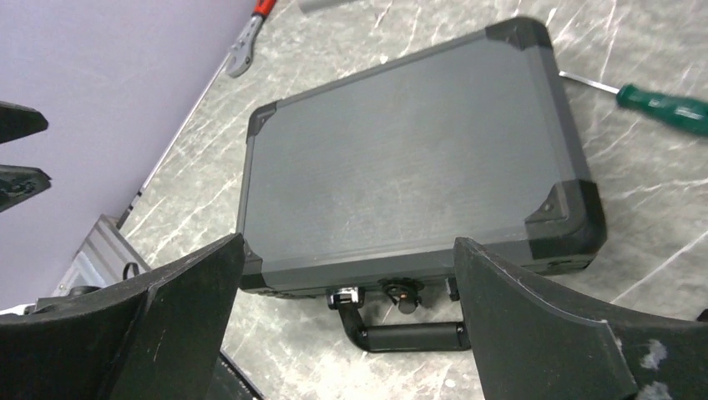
The handle at (438, 337) lies roughly 21.8 cm from the fingertips.
Measured left/right from the fingertips, the green screwdriver sits 27.5 cm right.
The green screwdriver lies ahead of the gripper tips, along the gripper axis, by 17.0 cm.
